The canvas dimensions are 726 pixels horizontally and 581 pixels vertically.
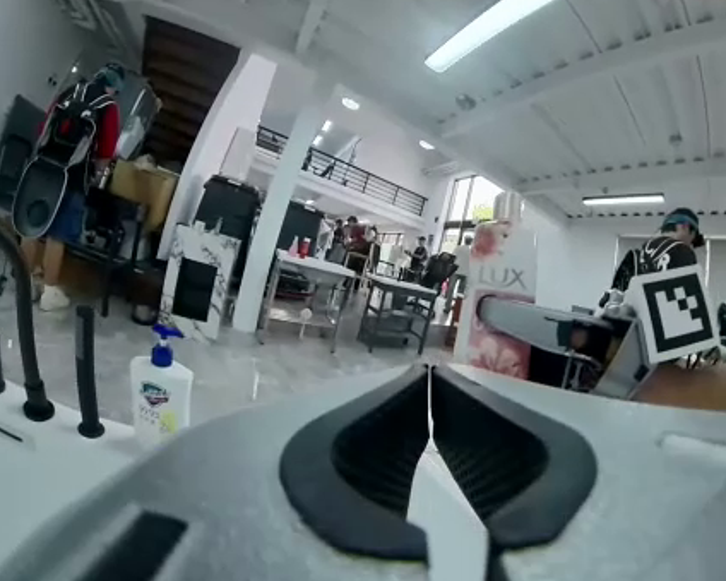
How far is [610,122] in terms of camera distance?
4.832ft

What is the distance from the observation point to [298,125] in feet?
7.501

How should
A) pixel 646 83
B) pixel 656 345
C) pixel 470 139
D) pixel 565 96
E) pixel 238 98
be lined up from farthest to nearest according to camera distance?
pixel 470 139 → pixel 238 98 → pixel 565 96 → pixel 646 83 → pixel 656 345

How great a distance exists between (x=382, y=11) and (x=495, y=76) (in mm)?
1216

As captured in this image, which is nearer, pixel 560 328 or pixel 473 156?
pixel 560 328

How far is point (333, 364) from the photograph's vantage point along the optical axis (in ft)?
7.794

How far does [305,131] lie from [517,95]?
7.035 feet

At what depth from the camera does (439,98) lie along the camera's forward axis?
234.1 centimetres

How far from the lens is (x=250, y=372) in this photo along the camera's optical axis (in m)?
1.873

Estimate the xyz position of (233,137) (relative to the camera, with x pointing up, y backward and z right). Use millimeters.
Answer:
(2023, -3216, -1932)

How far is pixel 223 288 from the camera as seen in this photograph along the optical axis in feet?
6.577

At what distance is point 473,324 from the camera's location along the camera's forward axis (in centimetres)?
21.0

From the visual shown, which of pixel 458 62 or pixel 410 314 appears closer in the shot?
pixel 458 62

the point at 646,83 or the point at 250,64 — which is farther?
the point at 250,64

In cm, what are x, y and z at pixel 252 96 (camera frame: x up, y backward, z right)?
(263.8, -307.7, -174.8)

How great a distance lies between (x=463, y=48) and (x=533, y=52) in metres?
0.704

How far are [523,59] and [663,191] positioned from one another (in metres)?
3.060

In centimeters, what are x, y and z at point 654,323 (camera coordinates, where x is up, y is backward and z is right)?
(-3.5, -10.9, 19.3)

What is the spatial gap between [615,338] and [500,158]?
4041 mm

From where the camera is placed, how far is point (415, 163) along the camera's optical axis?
4.803 m

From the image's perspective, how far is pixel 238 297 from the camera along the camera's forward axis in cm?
248.4

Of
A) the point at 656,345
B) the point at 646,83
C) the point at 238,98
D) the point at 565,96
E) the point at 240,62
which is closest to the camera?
the point at 656,345

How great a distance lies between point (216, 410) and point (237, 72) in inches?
116.03
